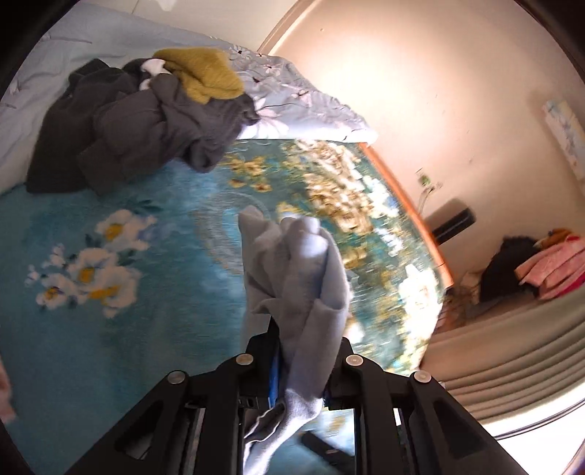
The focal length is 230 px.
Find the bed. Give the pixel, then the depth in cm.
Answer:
[110, 329], 19.8 cm

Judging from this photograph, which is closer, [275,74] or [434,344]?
[275,74]

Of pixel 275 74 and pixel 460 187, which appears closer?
pixel 275 74

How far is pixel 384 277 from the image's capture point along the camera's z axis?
566mm

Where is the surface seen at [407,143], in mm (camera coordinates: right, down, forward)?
(1037, -1042, 1702)

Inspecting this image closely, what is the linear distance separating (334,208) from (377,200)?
0.924 feet

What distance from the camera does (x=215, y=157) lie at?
1.234ft

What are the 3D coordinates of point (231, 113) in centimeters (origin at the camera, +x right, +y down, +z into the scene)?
(-11.8, -26.1, 34.0)

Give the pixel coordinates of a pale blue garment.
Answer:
(293,270)

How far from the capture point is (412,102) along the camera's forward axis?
1.509 metres

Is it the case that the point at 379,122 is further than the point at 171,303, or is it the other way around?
the point at 379,122

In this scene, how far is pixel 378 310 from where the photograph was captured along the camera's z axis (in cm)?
49.5

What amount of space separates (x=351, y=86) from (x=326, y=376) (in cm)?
259.4

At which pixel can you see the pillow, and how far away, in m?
(293, 95), 0.676 m

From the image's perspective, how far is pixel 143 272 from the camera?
0.839 feet

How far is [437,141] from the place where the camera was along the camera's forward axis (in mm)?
1513

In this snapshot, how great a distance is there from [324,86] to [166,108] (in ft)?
8.192

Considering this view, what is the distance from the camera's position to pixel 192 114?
0.904 feet

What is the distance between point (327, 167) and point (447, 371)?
1300 mm

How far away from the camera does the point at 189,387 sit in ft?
0.211
